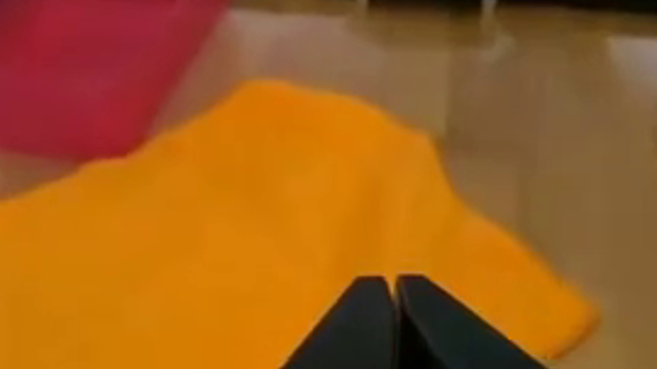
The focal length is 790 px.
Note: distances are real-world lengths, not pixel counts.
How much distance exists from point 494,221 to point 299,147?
0.447 feet

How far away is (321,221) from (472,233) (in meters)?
0.090

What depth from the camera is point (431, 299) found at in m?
0.095

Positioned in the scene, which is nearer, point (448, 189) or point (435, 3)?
point (448, 189)

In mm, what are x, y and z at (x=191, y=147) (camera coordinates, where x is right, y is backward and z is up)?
(-92, -527, 24)

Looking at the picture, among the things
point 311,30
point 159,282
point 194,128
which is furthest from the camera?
point 311,30

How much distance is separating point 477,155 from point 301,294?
168mm

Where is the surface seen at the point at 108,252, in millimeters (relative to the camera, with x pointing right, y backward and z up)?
(-128, -457, -40)

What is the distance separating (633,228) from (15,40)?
48.4cm

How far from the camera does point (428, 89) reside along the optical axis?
0.586m

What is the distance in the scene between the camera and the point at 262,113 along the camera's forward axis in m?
0.551

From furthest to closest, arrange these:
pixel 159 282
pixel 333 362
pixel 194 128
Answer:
pixel 194 128, pixel 159 282, pixel 333 362

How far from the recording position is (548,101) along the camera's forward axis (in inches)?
22.64

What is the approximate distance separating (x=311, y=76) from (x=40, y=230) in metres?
0.231

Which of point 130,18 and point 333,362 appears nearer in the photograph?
point 333,362

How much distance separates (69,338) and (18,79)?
17.4 cm

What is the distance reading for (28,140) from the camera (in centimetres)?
52.1

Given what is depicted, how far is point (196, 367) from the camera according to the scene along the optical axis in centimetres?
39.8

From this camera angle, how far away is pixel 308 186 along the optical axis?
50.0 centimetres

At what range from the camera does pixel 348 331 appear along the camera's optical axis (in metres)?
0.084

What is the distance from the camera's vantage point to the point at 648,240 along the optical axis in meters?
0.469

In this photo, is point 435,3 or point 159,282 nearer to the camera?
point 159,282

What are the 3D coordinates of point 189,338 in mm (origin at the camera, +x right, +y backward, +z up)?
(-73, -412, -80)
